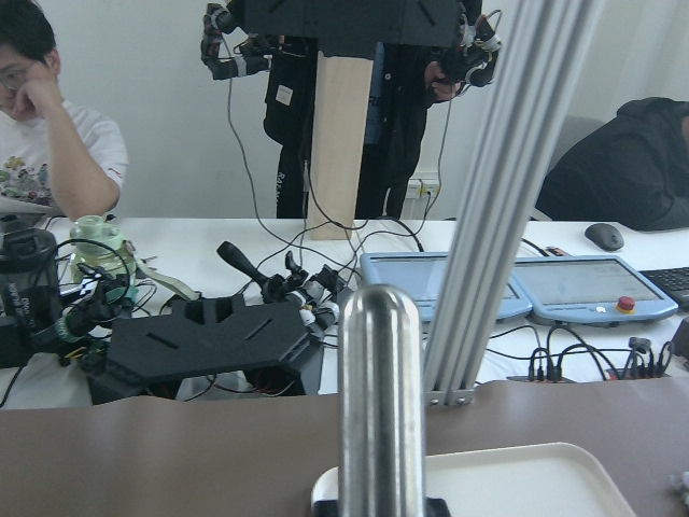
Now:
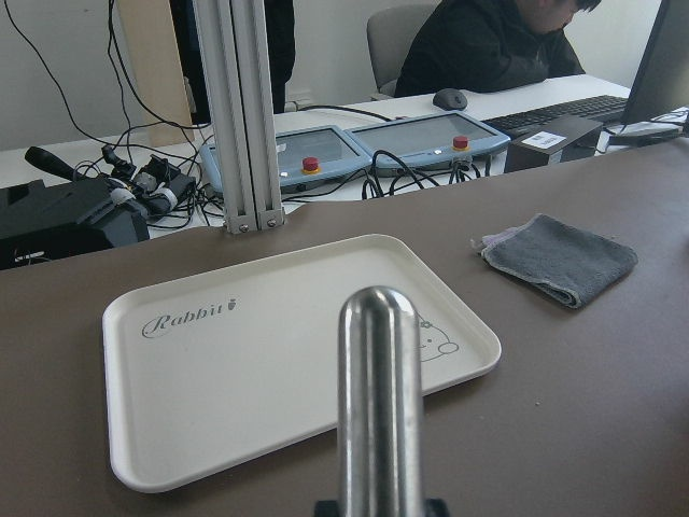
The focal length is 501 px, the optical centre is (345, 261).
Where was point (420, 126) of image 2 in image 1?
[579, 269]
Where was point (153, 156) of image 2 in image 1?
[325, 266]
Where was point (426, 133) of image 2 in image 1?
[587, 280]
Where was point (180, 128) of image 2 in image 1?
[343, 229]
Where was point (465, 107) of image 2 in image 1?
[621, 247]
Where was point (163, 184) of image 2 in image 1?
[328, 294]
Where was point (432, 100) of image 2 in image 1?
[584, 231]
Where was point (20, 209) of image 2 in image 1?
[228, 330]
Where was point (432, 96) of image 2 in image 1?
[584, 226]
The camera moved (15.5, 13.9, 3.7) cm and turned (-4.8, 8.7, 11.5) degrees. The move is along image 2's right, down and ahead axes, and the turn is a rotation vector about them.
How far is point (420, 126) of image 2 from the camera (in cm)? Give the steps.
In image 1: (579, 269)
Lens distortion: small
Without the rotation = (579, 269) rotated by (4.8, -8.7, -11.5) degrees = (486, 191)
Shift in x = 486 - 420 = 66 px
Pixels from centre = 486 - 345 = 141 px
Depth = (focal length × move right - pixels from centre × move ahead) / shift = (501 × 15.5 - 141 × 3.7) / 66 = (7765.5 - 521.7) / 66 = 7243.8 / 66 = 109.8 cm
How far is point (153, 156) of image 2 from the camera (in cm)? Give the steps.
In image 1: (325, 266)
Lens distortion: small
Without the rotation = (325, 266) rotated by (4.8, -8.7, -11.5) degrees = (245, 236)
Shift in x = 245 - 153 = 92 px
Pixels from centre = 245 - 345 = -100 px
Depth = (focal length × move right - pixels from centre × move ahead) / shift = (501 × 15.5 - (-100) × 3.7) / 92 = (7765.5 - (-370)) / 92 = 8135.5 / 92 = 88.4 cm
